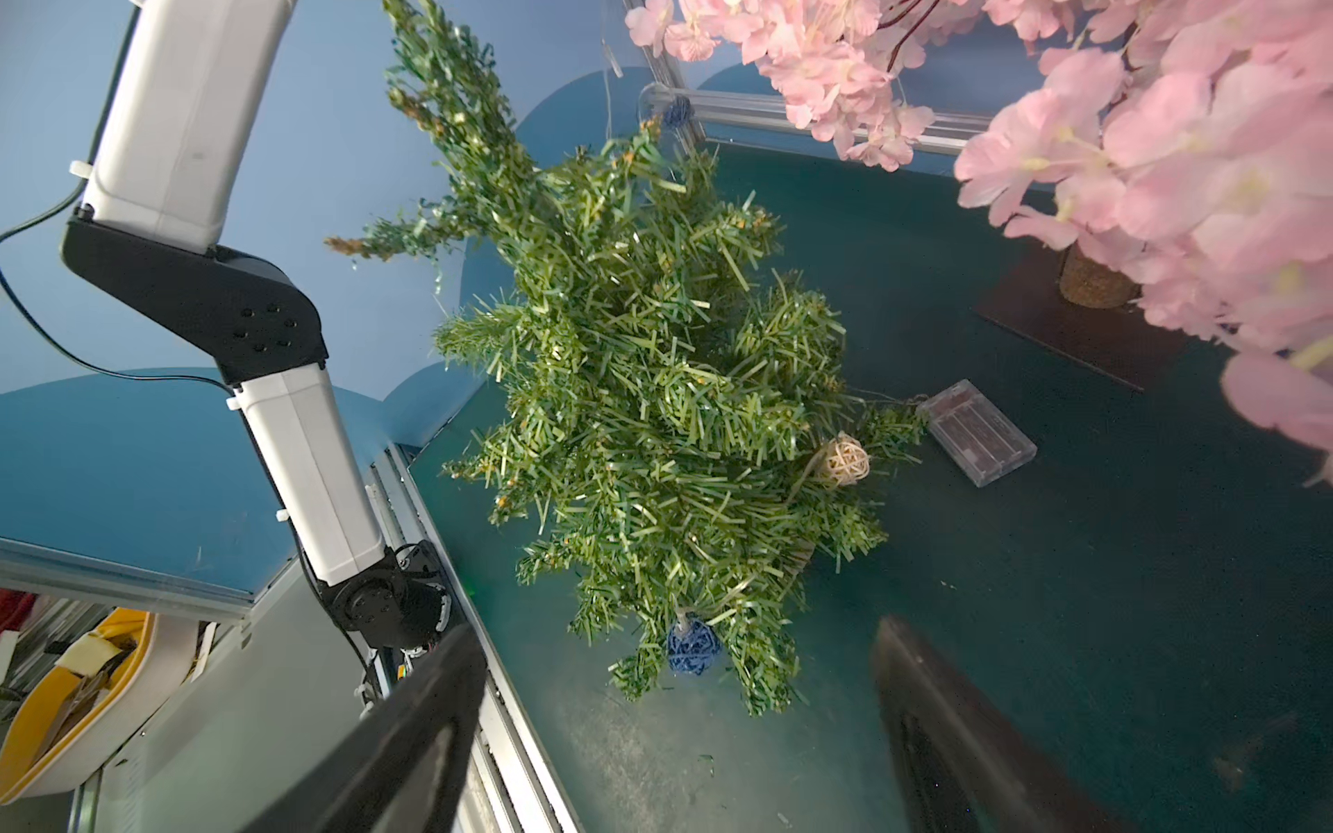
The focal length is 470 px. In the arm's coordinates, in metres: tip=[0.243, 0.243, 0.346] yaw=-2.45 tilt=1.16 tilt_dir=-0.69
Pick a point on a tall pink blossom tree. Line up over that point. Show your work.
Tall pink blossom tree: pixel (1173, 128)
Where the gripper would land: (848, 749)
Error right in the image ≈ 0.160 m
Error up in the image ≈ 0.134 m
Image right, in the arm's axes = (cos(yaw), sin(yaw)) = (cos(-2.45), sin(-2.45)) = (-0.770, -0.638)
Image up, in the arm's axes = (-sin(yaw), cos(yaw)) = (0.638, -0.770)
Move = error right * image right + error up * image up = 0.160 * (-0.770, -0.638) + 0.134 * (0.638, -0.770) = (-0.038, -0.205) m
Target = tip + move = (0.243, 0.243) + (-0.038, -0.205) = (0.205, 0.038) m
Length of the move = sqrt((-0.038)^2 + (-0.205)^2) = 0.208 m
Lined up before moving (within 0.02 m)? 0.208 >= 0.02, so no
